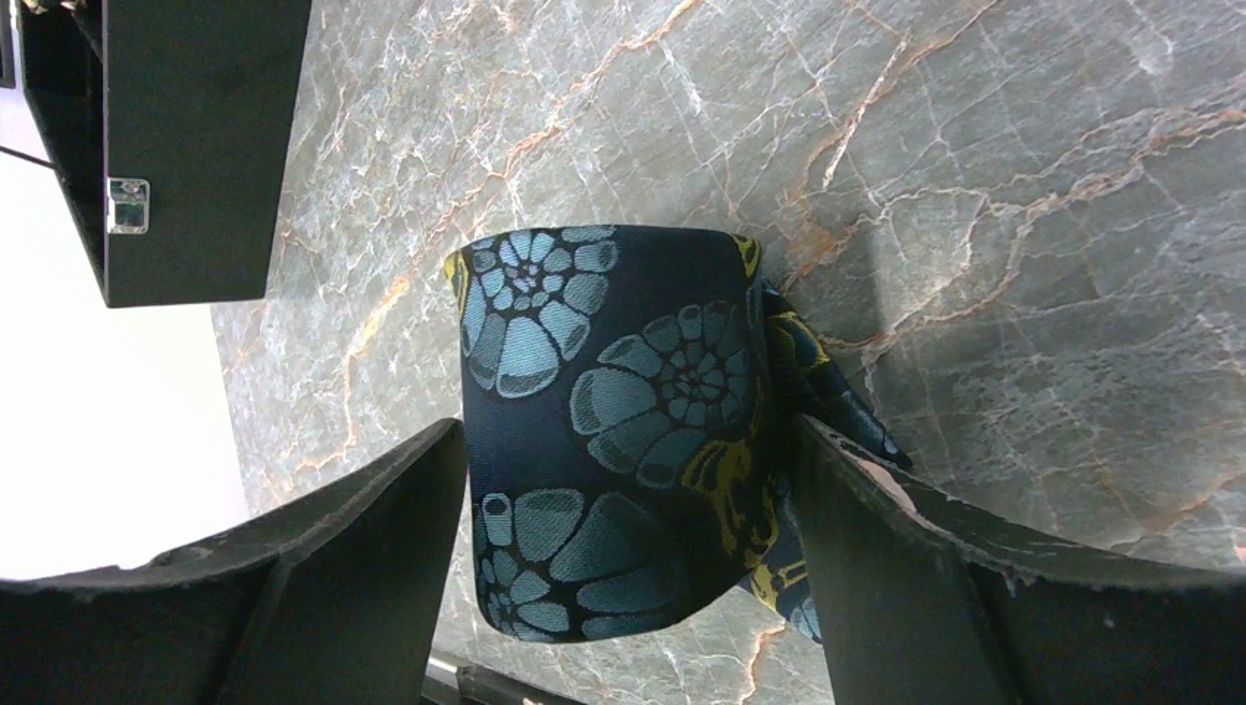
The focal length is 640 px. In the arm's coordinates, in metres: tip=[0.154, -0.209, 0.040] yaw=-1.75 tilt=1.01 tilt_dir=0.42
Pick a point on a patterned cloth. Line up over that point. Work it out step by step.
Patterned cloth: pixel (647, 363)
Spot straight below the gripper: (701, 413)
Offset right in the picture ≈ 0.033 m (measured in the arm's xy plane; from this camera angle, the point appears left of the landing spot)
Offset up in the picture ≈ 0.022 m
Picture right, in the arm's axes = (cos(yaw), sin(yaw)) = (cos(-1.75), sin(-1.75)) = (-0.178, -0.984)
Picture up, in the arm's axes = (-sin(yaw), cos(yaw)) = (0.984, -0.178)
Move = offset right × picture right + offset up × picture up = 0.033 × (-0.178, -0.984) + 0.022 × (0.984, -0.178) = (0.016, -0.036) m
New position = tip + move = (0.154, -0.209) + (0.016, -0.036) = (0.170, -0.245) m
Length of the move = √(0.016² + (-0.036)²) = 0.039 m
Already lined up (within 0.02 m)? 0.039 ≥ 0.02, so no
